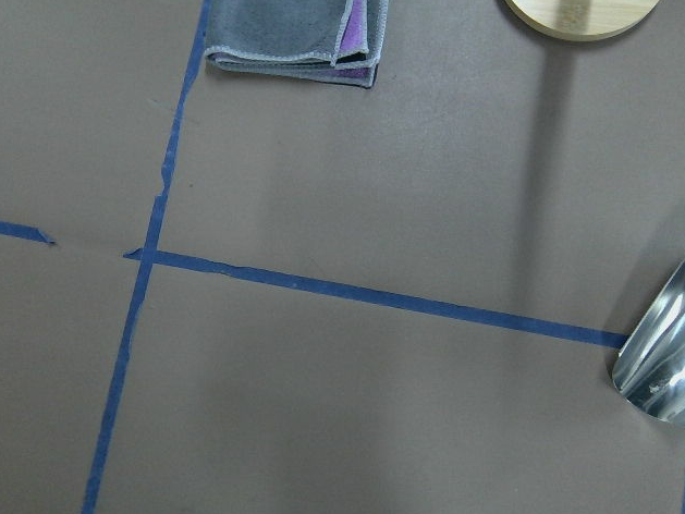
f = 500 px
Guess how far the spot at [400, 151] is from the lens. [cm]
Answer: Approx. 37.4 cm
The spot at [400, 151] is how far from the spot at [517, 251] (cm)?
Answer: Approx. 11.2 cm
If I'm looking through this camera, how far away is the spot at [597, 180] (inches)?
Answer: Approx. 14.2 in
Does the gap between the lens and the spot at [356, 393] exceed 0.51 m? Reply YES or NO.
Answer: NO
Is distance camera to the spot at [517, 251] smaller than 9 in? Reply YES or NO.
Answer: NO
